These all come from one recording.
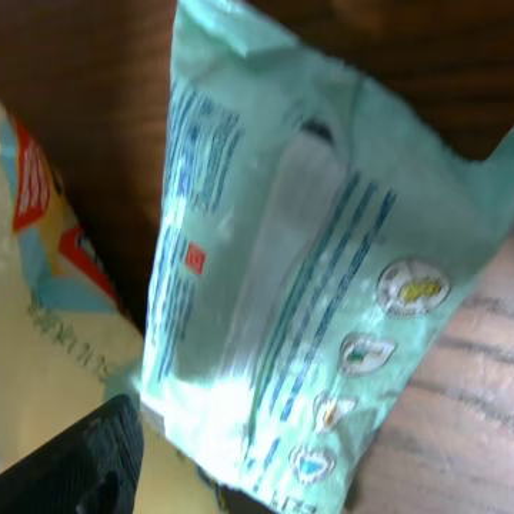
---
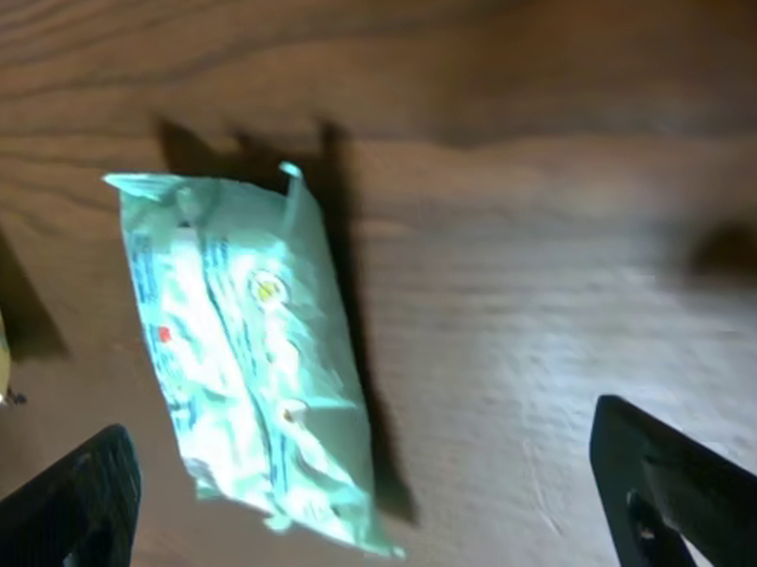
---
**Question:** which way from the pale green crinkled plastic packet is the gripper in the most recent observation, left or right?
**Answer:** right

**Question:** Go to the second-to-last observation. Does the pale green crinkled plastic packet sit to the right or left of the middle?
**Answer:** right

